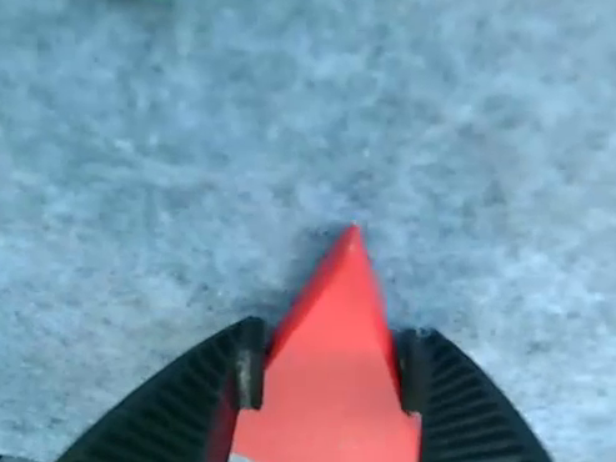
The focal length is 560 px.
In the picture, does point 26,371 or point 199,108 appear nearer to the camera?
point 199,108

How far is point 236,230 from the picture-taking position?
107 mm

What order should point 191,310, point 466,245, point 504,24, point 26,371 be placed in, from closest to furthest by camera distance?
point 504,24, point 466,245, point 191,310, point 26,371

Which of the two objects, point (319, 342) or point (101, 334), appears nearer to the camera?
point (319, 342)

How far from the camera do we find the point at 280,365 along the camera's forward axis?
0.361 ft

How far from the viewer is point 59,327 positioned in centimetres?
13.3

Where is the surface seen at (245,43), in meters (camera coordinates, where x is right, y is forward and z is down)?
(-0.010, 0.086, -0.029)

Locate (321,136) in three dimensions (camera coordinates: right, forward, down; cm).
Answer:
(0.2, 9.3, -1.6)

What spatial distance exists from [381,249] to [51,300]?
0.251 ft

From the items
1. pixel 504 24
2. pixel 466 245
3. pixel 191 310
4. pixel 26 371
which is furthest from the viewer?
pixel 26 371

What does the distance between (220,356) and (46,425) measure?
0.276ft

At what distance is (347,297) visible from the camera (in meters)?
0.102

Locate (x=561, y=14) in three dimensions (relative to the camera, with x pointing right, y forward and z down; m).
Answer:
(0.034, 0.077, -0.029)

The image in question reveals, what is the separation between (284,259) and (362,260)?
0.054 feet

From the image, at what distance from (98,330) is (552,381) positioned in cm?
10.0

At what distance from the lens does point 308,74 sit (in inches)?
3.43

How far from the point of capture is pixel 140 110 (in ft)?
0.312

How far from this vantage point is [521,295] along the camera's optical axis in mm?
106

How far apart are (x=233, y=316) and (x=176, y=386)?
27 millimetres

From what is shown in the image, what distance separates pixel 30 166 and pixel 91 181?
1.2 cm

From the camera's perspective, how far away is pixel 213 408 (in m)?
0.093

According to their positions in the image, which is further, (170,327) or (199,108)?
(170,327)

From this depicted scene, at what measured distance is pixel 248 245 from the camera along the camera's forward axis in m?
0.109
